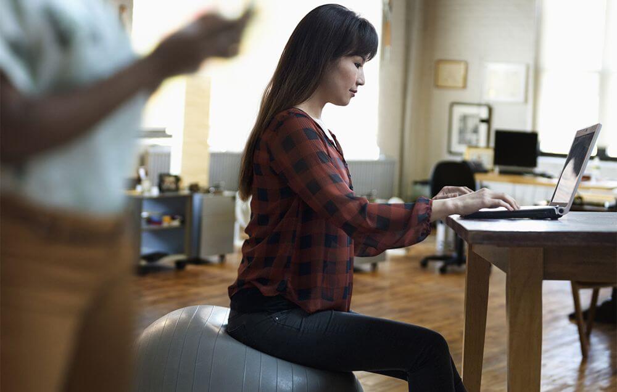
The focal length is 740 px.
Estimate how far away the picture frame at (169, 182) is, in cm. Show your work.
Edge pixels: (157, 183), (180, 183)
Actual span ≈ 17.1 cm
Apparent span = 180 − 157 = 23 px
Distance from the camera = focal length × actual span / apparent span = 740 × 17.1 / 23 = 550.2 cm
